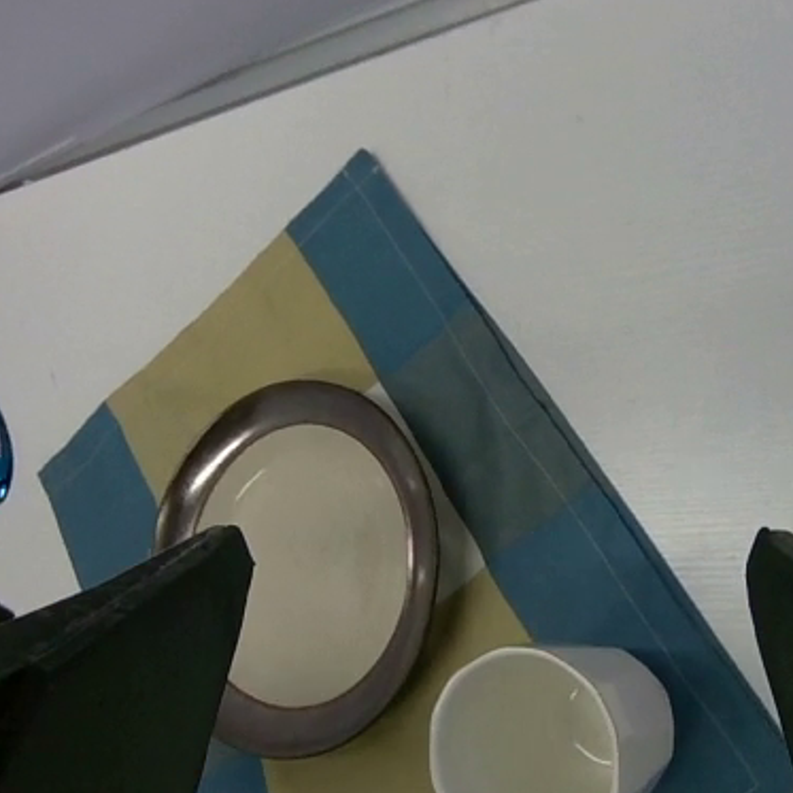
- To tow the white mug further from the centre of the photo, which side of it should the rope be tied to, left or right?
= right
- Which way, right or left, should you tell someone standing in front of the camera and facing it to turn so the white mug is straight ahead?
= left
